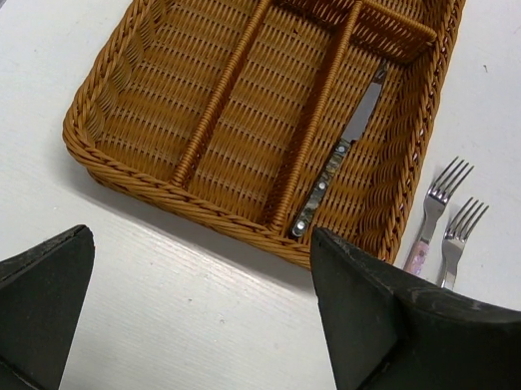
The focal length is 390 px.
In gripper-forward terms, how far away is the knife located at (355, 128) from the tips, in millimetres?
Roughly 227 millimetres.

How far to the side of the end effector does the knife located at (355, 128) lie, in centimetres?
15.1 centimetres right.

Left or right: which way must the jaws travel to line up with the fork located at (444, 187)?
Right.

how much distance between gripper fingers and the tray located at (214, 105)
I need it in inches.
Roughly 7.8 inches.

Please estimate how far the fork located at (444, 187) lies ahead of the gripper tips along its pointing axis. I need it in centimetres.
Roughly 18.8 centimetres.

